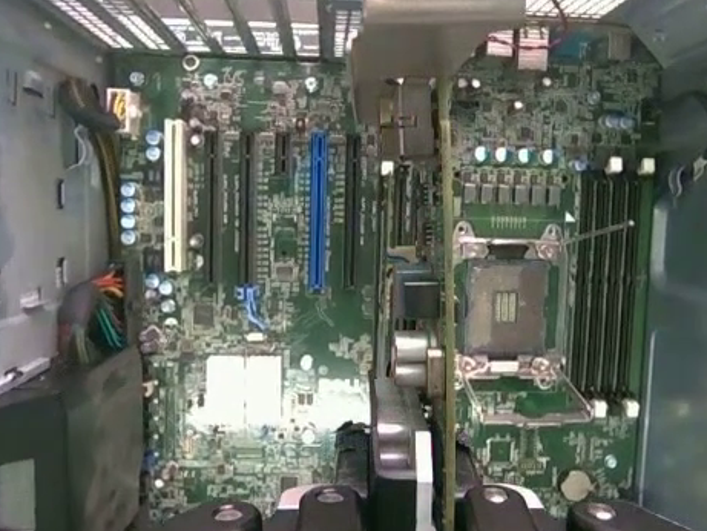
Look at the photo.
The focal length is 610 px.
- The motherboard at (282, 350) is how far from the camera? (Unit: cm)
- about 36.6 centimetres
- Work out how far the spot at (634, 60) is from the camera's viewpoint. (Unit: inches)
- about 14.1 inches
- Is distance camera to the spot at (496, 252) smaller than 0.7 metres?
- yes
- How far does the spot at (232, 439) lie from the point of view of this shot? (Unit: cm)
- about 36.9 centimetres
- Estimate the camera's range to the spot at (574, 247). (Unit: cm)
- about 36.8 centimetres
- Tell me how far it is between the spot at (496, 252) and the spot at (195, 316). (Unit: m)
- about 0.184 metres
